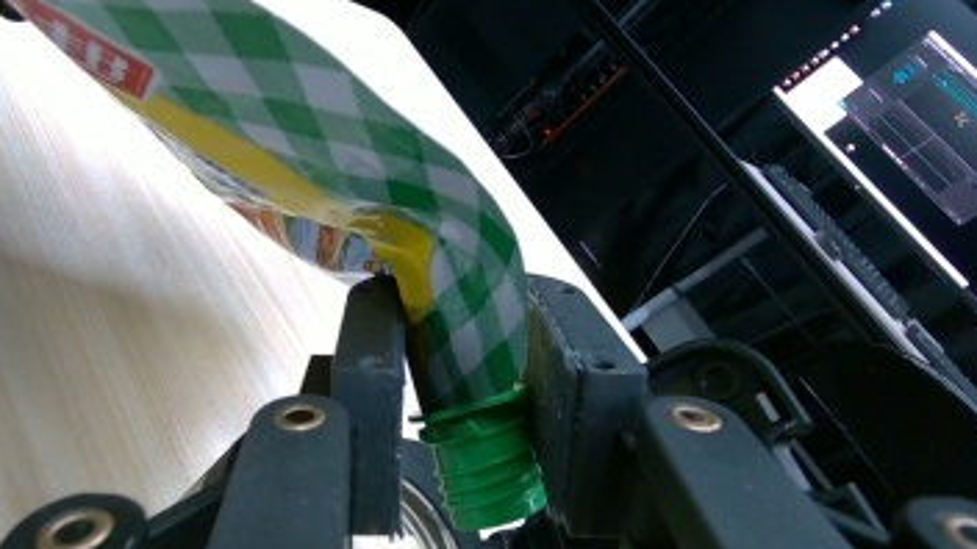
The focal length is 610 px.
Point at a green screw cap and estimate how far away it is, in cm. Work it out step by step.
Position in the image: (476, 433)
Edge pixels: (470, 407), (506, 523)
Span in the image = √((506 − 470)² + (523 − 407)²) = 121 px
True span ≈ 1.9 cm
Distance from the camera = focal length × true span / span in the image = 610 × 1.9 / 121 = 9.6 cm
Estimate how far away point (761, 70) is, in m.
1.54
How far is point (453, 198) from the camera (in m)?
0.09
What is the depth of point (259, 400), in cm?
24.8
